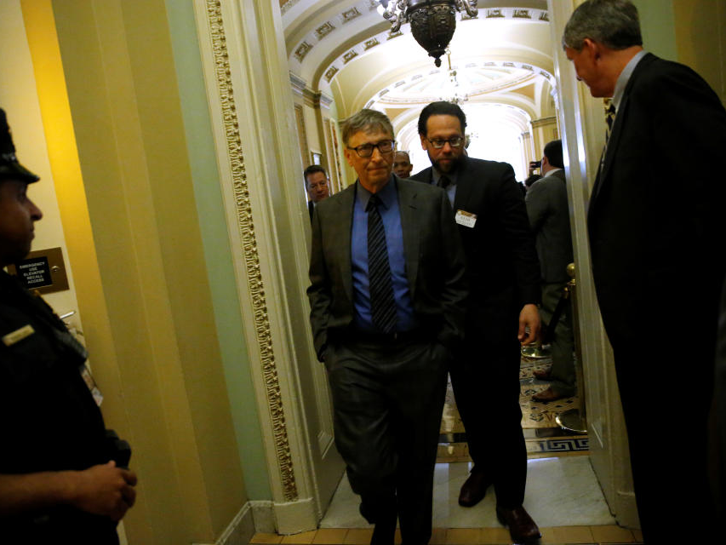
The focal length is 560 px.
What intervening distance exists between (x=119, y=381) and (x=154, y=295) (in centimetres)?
36

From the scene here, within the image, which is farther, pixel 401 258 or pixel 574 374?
pixel 574 374

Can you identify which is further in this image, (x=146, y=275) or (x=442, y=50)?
(x=442, y=50)

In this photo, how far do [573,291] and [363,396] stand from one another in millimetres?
1921

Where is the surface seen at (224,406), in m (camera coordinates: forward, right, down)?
(2.54, -0.64, 0.61)

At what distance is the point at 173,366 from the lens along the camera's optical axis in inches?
87.4

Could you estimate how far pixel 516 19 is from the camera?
9.03 m

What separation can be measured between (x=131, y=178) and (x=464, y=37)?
9804mm

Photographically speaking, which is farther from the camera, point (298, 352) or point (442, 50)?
point (442, 50)

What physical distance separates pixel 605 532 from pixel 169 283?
81.5 inches

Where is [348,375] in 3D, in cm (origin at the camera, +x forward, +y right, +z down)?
(202, -5, 37)

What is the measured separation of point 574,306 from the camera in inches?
134

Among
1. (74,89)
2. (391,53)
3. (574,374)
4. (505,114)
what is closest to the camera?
(74,89)

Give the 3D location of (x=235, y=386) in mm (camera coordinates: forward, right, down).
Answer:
(2580, -594, 528)

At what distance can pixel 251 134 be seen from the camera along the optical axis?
7.85 ft

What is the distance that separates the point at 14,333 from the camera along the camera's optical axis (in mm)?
987

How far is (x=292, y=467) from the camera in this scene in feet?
8.54

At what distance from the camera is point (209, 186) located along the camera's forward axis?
2.44 metres

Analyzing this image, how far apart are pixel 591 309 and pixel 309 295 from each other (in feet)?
4.05

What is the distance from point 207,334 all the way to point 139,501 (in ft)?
2.33

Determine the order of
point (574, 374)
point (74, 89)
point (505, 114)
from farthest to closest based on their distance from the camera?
1. point (505, 114)
2. point (574, 374)
3. point (74, 89)

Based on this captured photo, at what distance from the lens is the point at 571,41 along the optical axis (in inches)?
64.1

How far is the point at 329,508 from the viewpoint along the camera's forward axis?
280cm
